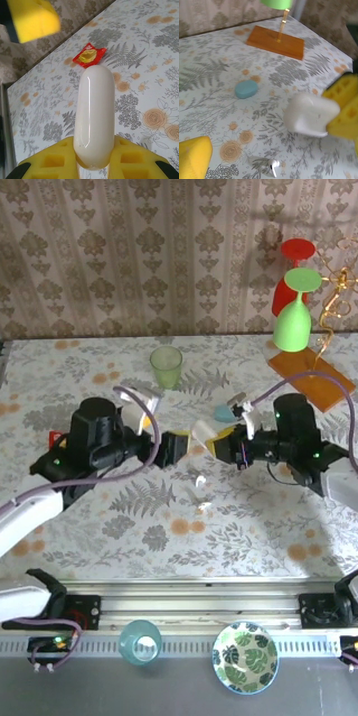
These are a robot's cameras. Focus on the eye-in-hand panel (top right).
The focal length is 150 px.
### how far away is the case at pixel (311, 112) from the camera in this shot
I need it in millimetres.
141 millimetres

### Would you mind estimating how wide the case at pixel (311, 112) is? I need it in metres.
0.047 metres

